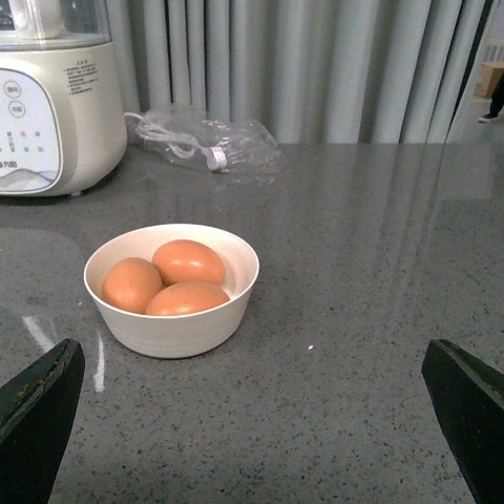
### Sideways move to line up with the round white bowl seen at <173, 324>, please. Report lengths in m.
Something like 0.030 meters to the left.

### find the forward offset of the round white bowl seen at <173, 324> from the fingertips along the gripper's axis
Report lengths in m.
The round white bowl seen at <173, 324> is 0.111 meters ahead.

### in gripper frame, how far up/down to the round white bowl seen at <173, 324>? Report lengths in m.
In the gripper's own frame, the vertical correction needed to align with the round white bowl seen at <173, 324> is 0.083 meters down.

